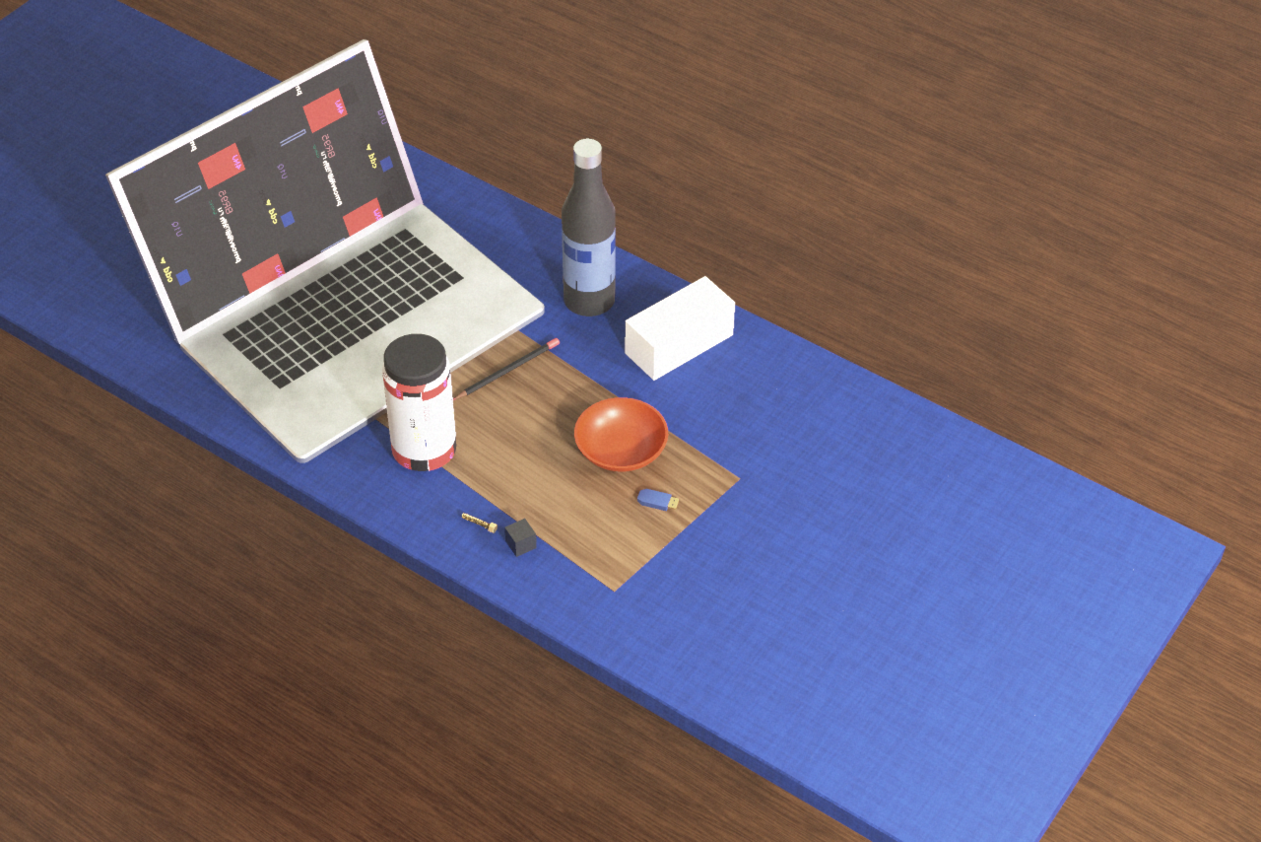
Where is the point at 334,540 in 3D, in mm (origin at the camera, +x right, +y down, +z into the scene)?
(-419, 169, 2992)

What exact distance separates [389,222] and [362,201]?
0.048 metres

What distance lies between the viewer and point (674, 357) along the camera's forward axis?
2.378 meters

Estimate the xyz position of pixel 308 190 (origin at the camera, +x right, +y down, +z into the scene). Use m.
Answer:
(-0.373, -0.267, 2.449)

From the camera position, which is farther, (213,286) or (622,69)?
(622,69)

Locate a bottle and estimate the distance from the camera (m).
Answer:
(588, 236), 2.350 m

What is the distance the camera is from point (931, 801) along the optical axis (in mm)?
2023

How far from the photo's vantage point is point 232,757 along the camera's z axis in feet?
9.036

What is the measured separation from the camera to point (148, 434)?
10.239 ft

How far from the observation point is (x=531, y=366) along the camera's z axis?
7.849 ft

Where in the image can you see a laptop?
[307, 253]

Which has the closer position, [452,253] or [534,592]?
[534,592]

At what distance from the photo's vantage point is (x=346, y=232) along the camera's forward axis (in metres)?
2.496

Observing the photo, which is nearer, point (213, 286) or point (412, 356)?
point (412, 356)

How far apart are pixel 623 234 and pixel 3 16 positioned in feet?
4.058

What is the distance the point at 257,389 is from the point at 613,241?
43.1 centimetres

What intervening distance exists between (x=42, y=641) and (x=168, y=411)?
2.221 ft

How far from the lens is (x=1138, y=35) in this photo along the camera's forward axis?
12.310 feet

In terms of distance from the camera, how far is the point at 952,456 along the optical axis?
7.577 ft
